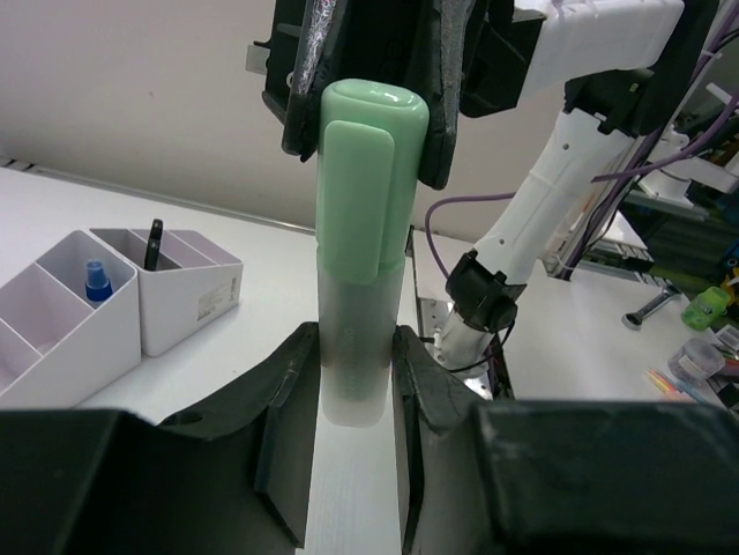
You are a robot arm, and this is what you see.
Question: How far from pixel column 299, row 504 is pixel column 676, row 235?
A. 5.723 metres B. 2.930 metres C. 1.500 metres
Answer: B

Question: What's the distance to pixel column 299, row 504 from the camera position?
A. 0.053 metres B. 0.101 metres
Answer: B

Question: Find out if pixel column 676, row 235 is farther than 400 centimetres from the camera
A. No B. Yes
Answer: A

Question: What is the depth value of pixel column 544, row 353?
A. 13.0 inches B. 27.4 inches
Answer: B

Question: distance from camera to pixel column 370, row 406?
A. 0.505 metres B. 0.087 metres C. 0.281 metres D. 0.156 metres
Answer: D

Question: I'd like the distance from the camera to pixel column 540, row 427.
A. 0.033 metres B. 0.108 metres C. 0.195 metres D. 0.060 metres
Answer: A

